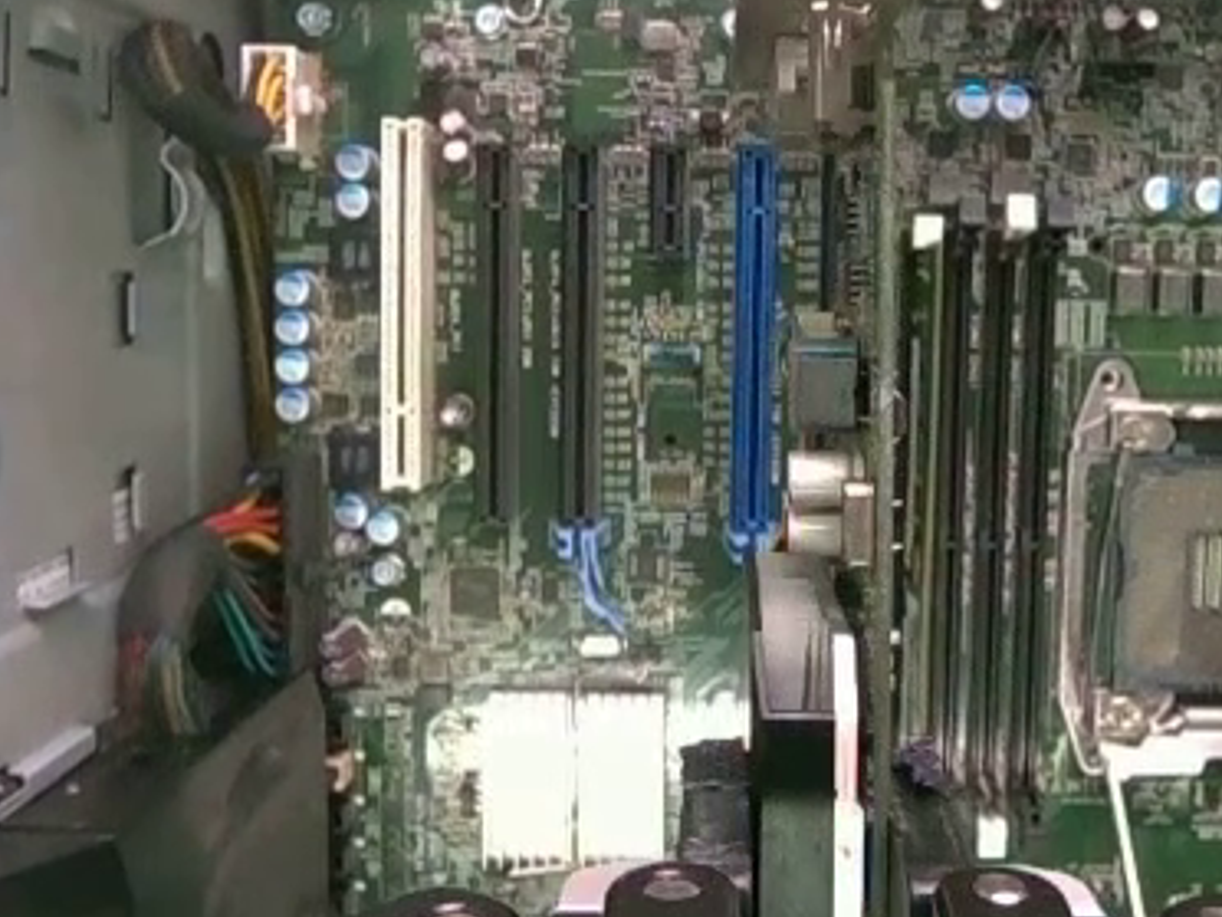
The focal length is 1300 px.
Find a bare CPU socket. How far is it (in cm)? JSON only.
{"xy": [1217, 566], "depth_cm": 31.8}
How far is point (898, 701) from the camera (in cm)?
31.7
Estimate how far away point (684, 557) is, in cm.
31.6
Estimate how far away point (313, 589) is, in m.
0.304
